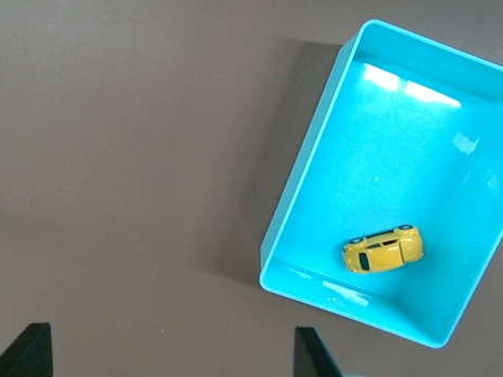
[request] Is the yellow beetle car too wide relative to a 2 cm gripper opening? Write 1 for yes and 0 for no.
[reply] 1
[request] Which way, up or down in the image, would the yellow beetle car have to slide to end up at the turquoise bin located at (426, 134)?
[reply] Up
[request] Should the turquoise bin located at (426, 134) go left or right if it is to be horizontally centred in this photo?
[reply] Left
